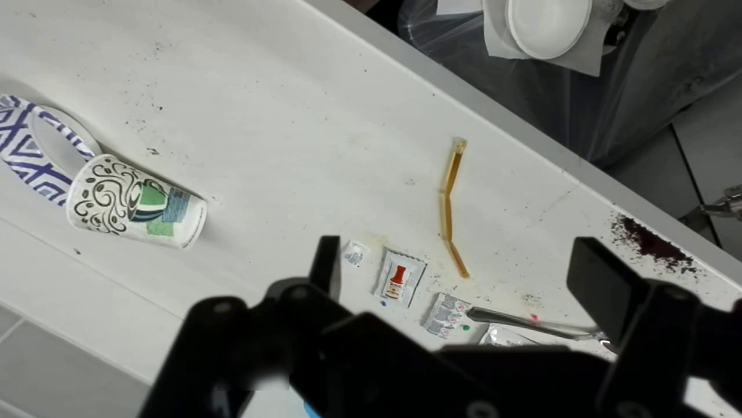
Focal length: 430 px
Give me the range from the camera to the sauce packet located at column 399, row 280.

Approximately 46cm.

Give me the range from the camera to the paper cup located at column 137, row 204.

Approximately 46cm.

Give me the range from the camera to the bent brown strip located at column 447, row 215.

Approximately 39cm.

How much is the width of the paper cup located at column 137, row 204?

Around 8cm across.

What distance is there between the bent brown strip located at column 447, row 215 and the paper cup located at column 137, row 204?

It's about 33cm.

